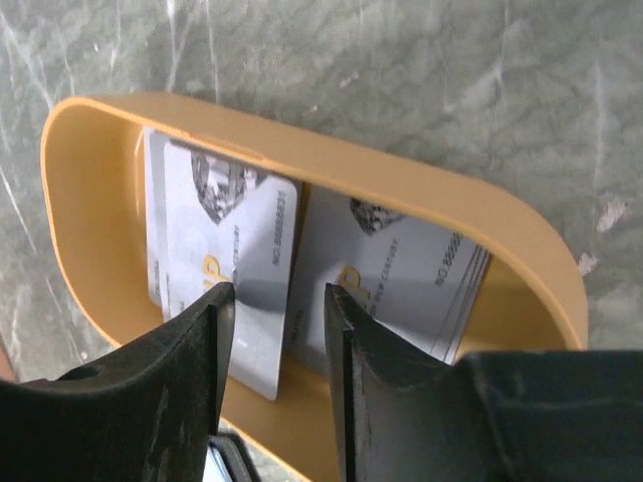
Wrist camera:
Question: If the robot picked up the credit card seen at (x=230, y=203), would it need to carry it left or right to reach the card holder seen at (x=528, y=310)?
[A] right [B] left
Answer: [A] right

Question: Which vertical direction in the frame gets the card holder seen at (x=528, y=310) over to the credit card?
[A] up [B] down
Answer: [A] up

